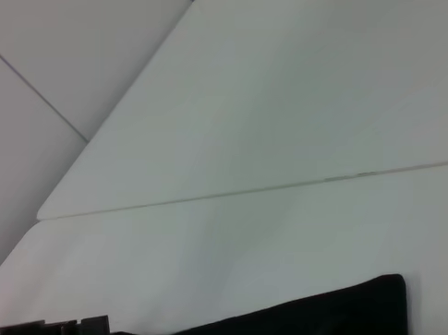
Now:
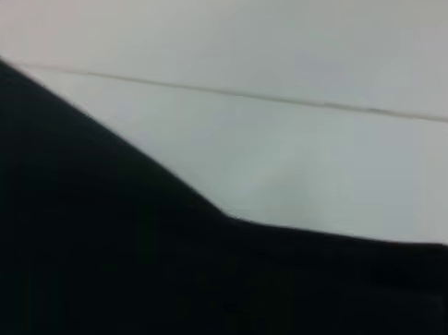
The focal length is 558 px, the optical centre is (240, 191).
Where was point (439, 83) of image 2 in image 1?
[402, 136]
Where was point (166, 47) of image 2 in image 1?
[201, 165]
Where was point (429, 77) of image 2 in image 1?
[394, 133]
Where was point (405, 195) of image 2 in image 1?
[391, 238]
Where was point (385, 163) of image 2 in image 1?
[373, 216]
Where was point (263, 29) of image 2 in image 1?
[268, 128]
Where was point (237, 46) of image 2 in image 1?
[252, 148]
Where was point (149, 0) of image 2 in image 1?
[180, 127]
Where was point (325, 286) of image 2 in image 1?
[342, 328]
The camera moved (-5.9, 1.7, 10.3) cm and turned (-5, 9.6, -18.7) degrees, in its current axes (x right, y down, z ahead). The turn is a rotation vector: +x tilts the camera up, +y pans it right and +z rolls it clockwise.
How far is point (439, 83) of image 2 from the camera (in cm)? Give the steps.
Match in image 1: (402, 136)
Lens distortion: small
With the camera's turn undone = (402, 136) rotated by (5, -9.6, 18.7) degrees = (323, 129)
Parallax in x = 323 - 439 = -116 px
Pixels from centre = 323 - 240 = 83 px
Depth = (focal length × move right - pixels from centre × move ahead) / parallax = (558 × (-5.9) - 83 × 10.3) / (-116) = (-3292.2 - 854.9) / (-116) = -4147.1 / (-116) = 35.8 cm
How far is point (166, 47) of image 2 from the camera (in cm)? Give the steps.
Match in image 1: (201, 165)
Lens distortion: small
With the camera's turn undone = (201, 165) rotated by (5, -9.6, 18.7) degrees = (125, 88)
Parallax in x = 125 - 166 = -41 px
Pixels from centre = 125 - 240 = -115 px
Depth = (focal length × move right - pixels from centre × move ahead) / parallax = (558 × (-5.9) - (-115) × 10.3) / (-41) = (-3292.2 - (-1184.5)) / (-41) = -2107.7 / (-41) = 51.4 cm
